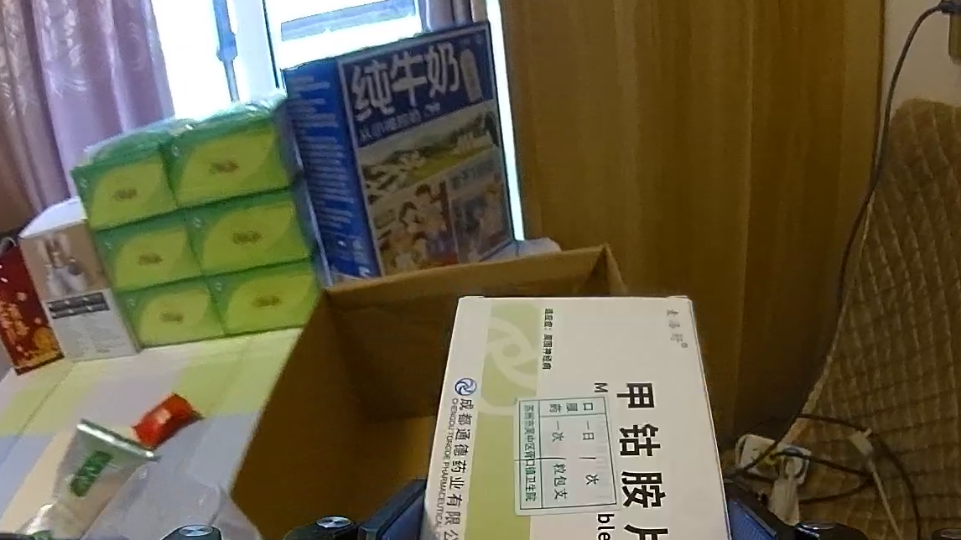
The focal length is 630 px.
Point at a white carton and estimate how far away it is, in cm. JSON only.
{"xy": [574, 526], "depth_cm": 12.4}
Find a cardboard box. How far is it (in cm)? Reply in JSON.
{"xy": [350, 416], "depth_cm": 45.6}
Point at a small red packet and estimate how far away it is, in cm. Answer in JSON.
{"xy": [33, 329], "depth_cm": 59.4}
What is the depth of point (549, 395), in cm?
14.9
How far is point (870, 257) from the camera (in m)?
0.74
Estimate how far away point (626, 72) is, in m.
0.70
